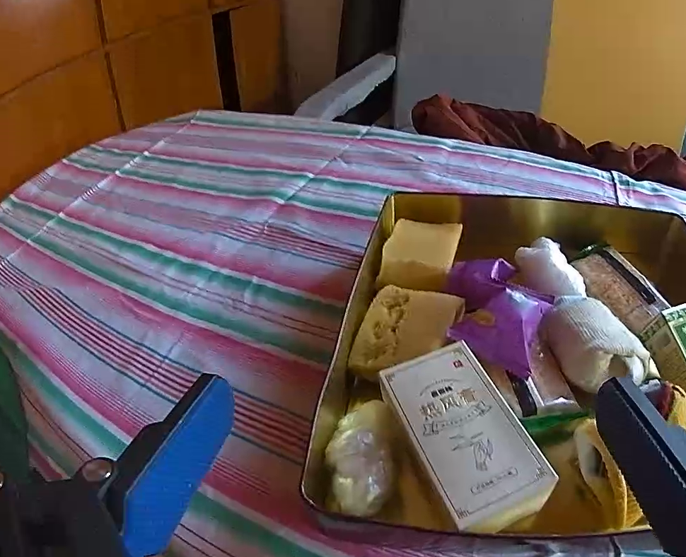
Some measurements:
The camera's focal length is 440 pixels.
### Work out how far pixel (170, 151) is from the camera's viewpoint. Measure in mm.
About 628 millimetres

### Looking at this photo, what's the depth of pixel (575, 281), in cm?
About 28.7 centimetres

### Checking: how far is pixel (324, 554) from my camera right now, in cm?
About 20.3 centimetres

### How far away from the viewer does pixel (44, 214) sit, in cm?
About 53.3 centimetres

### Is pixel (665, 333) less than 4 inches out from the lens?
Nope

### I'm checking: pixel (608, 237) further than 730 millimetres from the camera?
Nope

